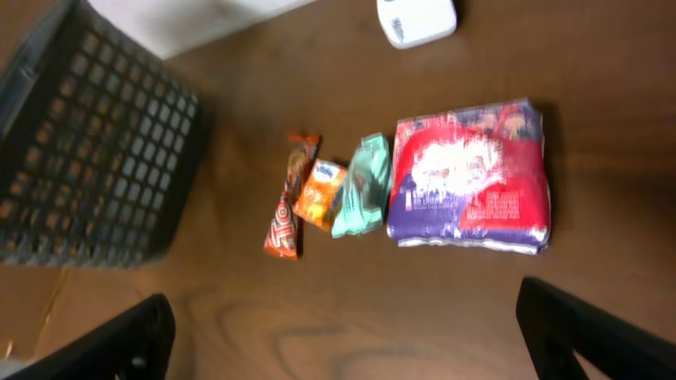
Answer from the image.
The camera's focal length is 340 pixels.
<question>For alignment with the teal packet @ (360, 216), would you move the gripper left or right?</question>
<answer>Should be right.</answer>
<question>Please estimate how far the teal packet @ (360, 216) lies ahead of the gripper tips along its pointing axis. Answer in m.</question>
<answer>About 0.233 meters.</answer>
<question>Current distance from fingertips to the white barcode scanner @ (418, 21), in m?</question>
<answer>About 0.410 meters straight-line.</answer>
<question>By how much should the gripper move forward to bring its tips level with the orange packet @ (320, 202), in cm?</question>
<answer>Still 28.9 centimeters.</answer>
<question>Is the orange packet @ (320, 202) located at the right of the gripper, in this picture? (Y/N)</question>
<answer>N</answer>
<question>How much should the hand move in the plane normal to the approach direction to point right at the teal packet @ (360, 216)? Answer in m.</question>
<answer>In the gripper's own frame, pointing the fingers straight at the teal packet @ (360, 216) calls for a shift of 0.025 meters to the right and 0.099 meters down.</answer>
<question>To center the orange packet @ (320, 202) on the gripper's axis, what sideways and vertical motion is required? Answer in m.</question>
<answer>It's 0.019 meters to the left and 0.111 meters down.</answer>
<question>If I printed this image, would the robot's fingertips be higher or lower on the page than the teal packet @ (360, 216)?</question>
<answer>The robot's fingertips are lower in the image.</answer>
